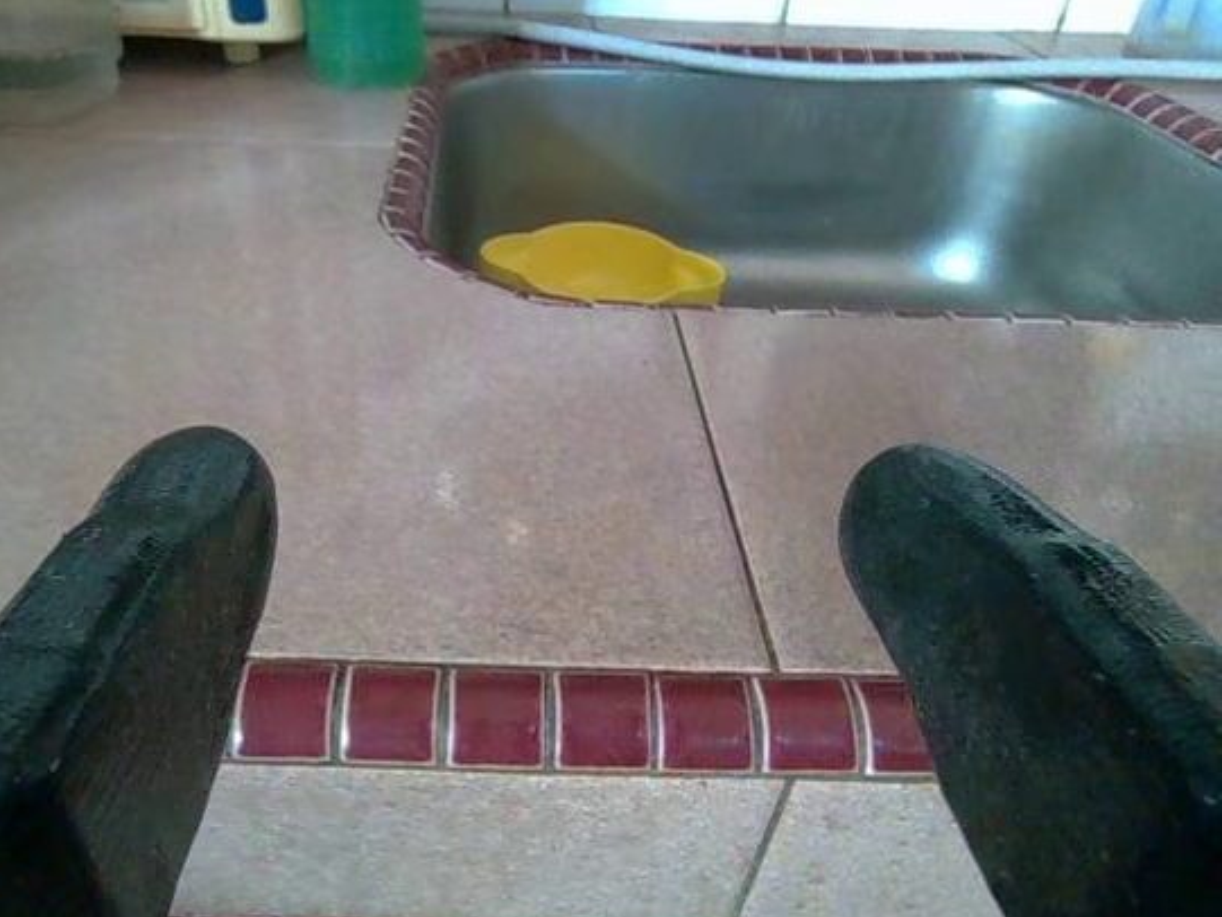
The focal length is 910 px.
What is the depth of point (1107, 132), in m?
0.52
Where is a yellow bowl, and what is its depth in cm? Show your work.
Pixel: (586, 260)
Opposite edges: (481, 255), (723, 268)
Span in the image = √((723 - 481)² + (268 - 255)²) = 242 px
True span ≈ 14.4 cm
Distance from the camera = focal length × true span / span in the image = 910 × 14.4 / 242 = 54.1 cm
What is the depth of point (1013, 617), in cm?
7.3
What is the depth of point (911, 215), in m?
0.60
